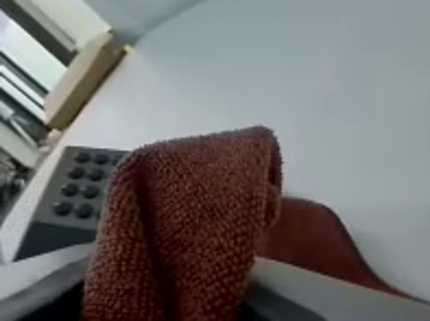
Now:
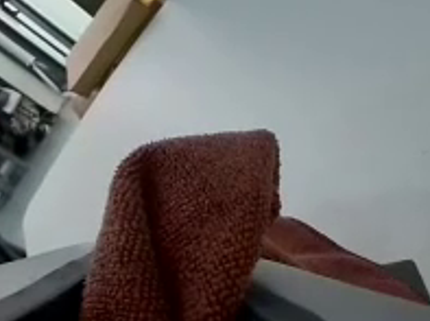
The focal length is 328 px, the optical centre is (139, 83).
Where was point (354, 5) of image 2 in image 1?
[250, 35]
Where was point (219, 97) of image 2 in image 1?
[158, 110]
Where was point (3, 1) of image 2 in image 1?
out of view
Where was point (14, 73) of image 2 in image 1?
out of view
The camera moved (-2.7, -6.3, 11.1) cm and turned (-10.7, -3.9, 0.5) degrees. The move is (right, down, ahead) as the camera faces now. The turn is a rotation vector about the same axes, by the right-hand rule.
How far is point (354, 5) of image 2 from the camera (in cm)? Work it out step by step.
Same point in image 1: (250, 35)
Lens distortion: too large to triangulate
Estimated depth ≈ 25.7 cm
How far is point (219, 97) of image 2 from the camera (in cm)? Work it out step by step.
Same point in image 1: (158, 110)
Lens distortion: small
With the camera's turn undone = (158, 110) rotated by (10.7, 3.9, -0.5) degrees = (181, 48)
Parallax in y = 48 - 97 = -49 px
Pixels from centre = 48 - 83 = -35 px
Depth = (focal length × move down - pixels from centre × move ahead) / parallax = (328 × (-6.3) - (-35) × 11.1) / (-49) = (-2066.4 - (-388.5)) / (-49) = -1677.9 / (-49) = 34.2 cm
